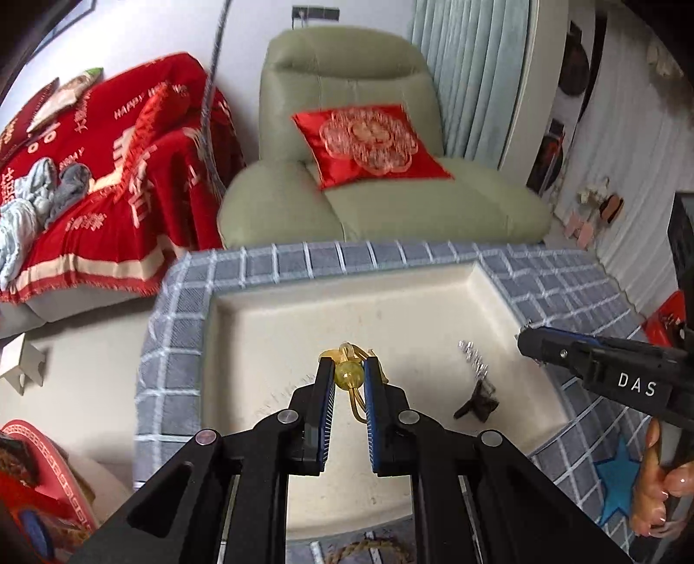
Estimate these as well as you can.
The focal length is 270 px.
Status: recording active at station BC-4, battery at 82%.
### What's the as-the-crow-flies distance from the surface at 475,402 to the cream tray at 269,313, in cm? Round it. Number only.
21

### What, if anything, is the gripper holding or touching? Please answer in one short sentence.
The gripper is holding a gold-coloured ornament with a round, yellowish-green bead.

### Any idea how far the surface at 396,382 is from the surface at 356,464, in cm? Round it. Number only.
8

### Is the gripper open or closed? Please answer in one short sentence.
The gripper is mostly closed, with a small gap between its jaws.

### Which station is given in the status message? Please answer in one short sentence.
The station given is BC-4.

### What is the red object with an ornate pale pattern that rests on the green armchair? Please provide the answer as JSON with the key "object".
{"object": "cushion"}

